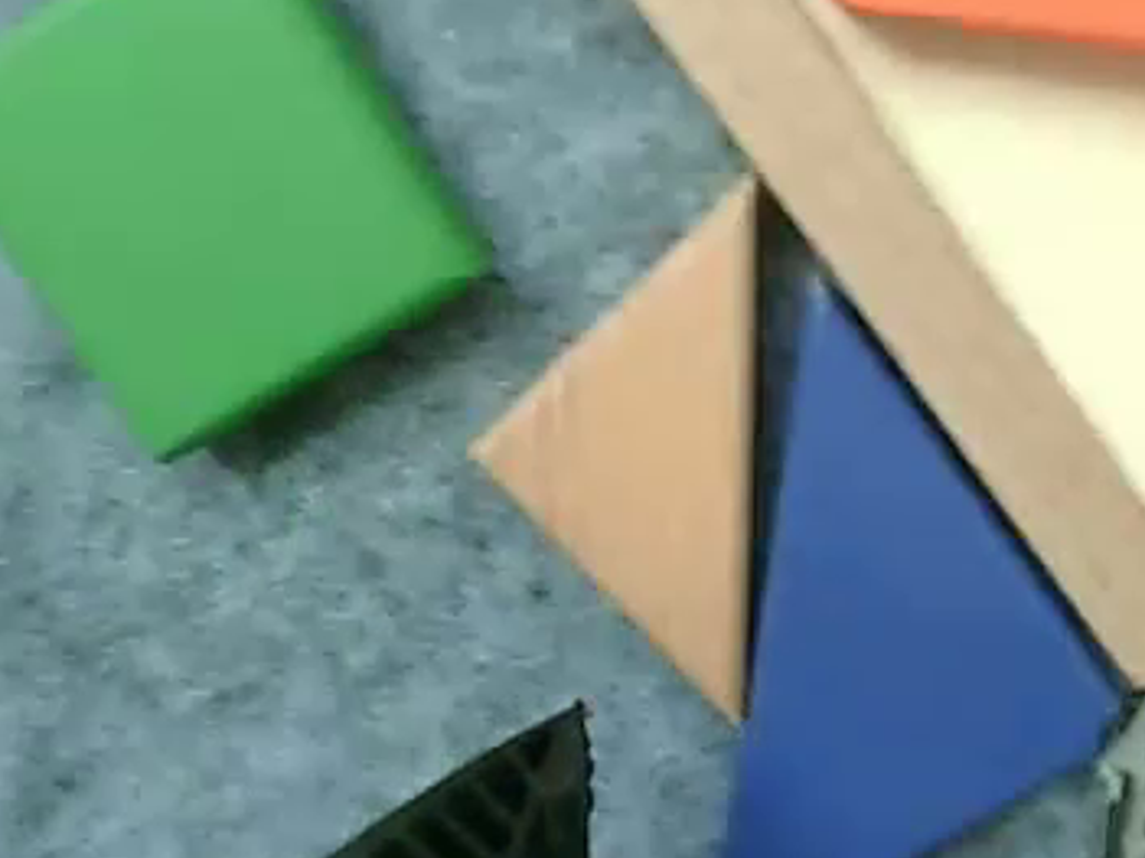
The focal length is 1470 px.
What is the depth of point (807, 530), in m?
0.127
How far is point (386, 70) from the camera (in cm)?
12.6
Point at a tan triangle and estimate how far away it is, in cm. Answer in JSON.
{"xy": [650, 448], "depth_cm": 12.6}
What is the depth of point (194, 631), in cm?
14.4
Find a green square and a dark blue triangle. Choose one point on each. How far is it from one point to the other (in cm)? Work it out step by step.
Green square: pixel (197, 161), depth ≈ 12.1 cm
Dark blue triangle: pixel (895, 641), depth ≈ 12.9 cm
Offset across the image ≈ 7.1 cm
Depth offset = 12.9 − 12.1 = 0.8 cm
Total distance = √(offset across the image² + depth offset²) = √(7.1² + 0.8²) = 7.1 cm
